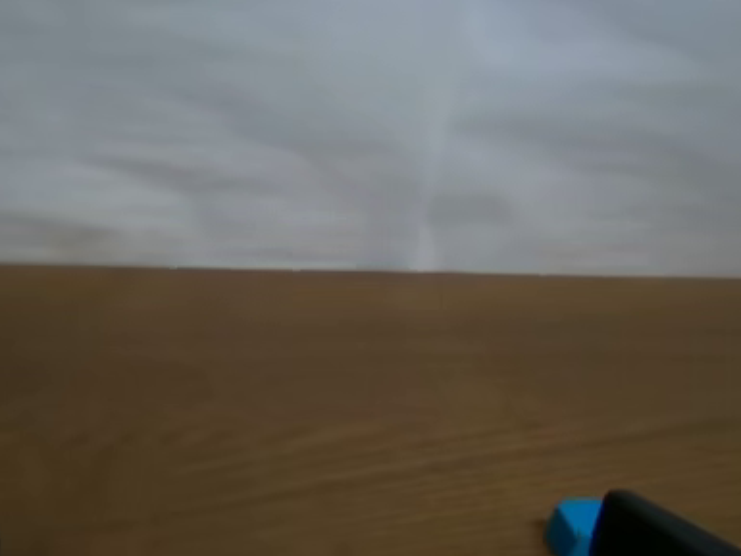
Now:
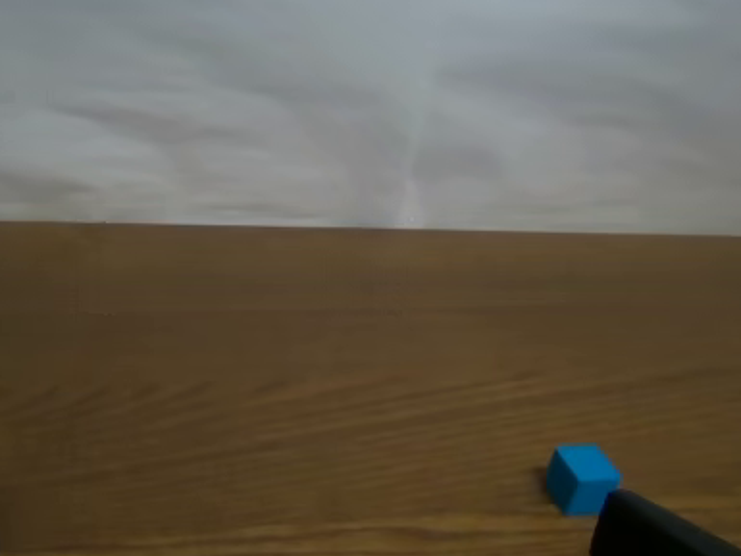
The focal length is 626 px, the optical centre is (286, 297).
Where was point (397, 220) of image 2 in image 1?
[411, 263]
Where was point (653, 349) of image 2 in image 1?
[659, 398]
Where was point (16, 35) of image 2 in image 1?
[52, 94]
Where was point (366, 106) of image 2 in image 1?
[381, 157]
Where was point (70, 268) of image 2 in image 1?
[98, 312]
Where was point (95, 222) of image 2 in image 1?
[121, 265]
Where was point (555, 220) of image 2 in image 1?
[566, 264]
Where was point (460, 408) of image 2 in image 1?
[468, 459]
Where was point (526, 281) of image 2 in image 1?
[536, 327]
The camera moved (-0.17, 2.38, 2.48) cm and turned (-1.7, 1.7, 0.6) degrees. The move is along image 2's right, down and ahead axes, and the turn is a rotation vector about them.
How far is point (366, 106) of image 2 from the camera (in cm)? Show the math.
In image 1: (381, 157)
Lens distortion: small
Without the rotation = (381, 157) rotated by (1.7, -1.7, -0.6) degrees = (361, 137)
Disparity in y = 137 - 106 = 31 px
Pixels from centre = 137 - 297 = -160 px
Depth = (focal length · move down - pixels from centre · move ahead) / disparity = (626 · 2.38 - (-160) · 2.48) / 31 = (1489.88 - (-396.8)) / 31 = 1886.68 / 31 = 60.9 cm
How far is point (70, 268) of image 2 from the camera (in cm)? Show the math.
In image 1: (98, 312)
Lens distortion: small
Without the rotation = (98, 312) rotated by (1.7, -1.7, -0.6) degrees = (78, 296)
Disparity in y = 296 - 268 = 28 px
Pixels from centre = 296 - 297 = -1 px
Depth = (focal length · move down - pixels from centre · move ahead) / disparity = (626 · 2.38 - (-1) · 2.48) / 28 = (1489.88 - (-2.48)) / 28 = 1492.36 / 28 = 53.3 cm
